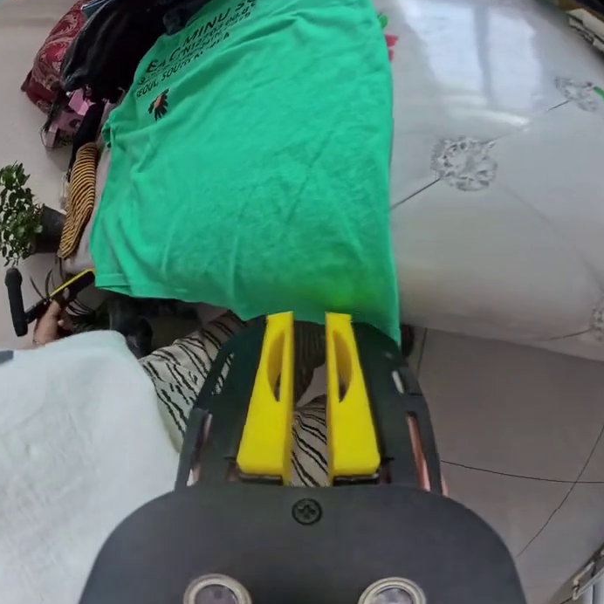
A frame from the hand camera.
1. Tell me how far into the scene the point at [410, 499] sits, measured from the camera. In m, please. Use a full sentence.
The point at [410, 499] lies at roughly 0.041 m from the camera.
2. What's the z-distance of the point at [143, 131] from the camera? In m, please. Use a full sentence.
The point at [143, 131] has a depth from the camera of 0.261 m.
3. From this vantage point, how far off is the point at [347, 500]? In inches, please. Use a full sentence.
The z-distance from the camera to the point at [347, 500] is 1.7 in.
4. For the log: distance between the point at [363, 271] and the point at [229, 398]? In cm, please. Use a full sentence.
In the real scene, the point at [363, 271] and the point at [229, 398] are separated by 8.4 cm, point to point.
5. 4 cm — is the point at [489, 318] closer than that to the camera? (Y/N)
N
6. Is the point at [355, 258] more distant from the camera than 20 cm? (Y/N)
N
